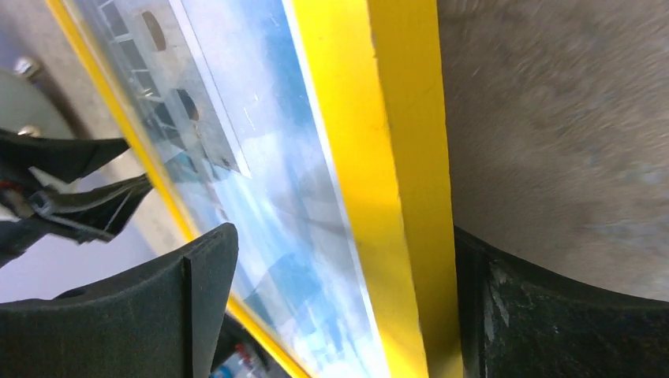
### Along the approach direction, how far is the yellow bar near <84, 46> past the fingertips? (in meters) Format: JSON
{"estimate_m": 0.188}

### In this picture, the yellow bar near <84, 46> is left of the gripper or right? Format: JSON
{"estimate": "left"}

